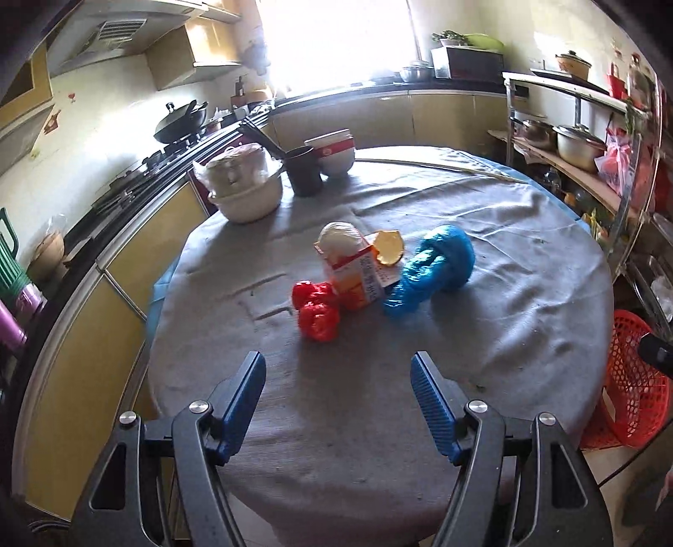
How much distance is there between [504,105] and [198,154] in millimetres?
1738

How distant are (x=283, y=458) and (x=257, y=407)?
0.064 metres

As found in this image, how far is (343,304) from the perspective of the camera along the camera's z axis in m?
0.296

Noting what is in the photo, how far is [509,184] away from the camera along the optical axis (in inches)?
17.55

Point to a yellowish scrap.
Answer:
(389, 248)

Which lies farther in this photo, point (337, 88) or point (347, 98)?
point (337, 88)

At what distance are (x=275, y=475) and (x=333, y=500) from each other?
0.059 meters

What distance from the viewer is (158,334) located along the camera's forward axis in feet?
1.152

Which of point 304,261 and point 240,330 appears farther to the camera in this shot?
point 304,261

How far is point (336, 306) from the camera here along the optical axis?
0.940ft

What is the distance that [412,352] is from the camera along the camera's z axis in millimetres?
256

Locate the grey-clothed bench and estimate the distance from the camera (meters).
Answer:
(484, 295), 0.280 meters

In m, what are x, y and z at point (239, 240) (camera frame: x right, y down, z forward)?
(-0.195, -0.098, 0.494)

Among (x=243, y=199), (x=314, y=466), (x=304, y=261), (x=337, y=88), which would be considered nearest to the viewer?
(x=314, y=466)

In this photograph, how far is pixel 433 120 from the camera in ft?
4.117

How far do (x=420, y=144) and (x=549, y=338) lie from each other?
153.0cm

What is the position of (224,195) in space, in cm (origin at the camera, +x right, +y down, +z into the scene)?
(-23.6, -19.7, 48.6)

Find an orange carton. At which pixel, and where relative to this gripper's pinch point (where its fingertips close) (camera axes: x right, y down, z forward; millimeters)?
(358, 274), offset (24, -51, 146)

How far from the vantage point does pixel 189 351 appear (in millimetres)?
318

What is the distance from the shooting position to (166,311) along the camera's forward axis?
1.270ft
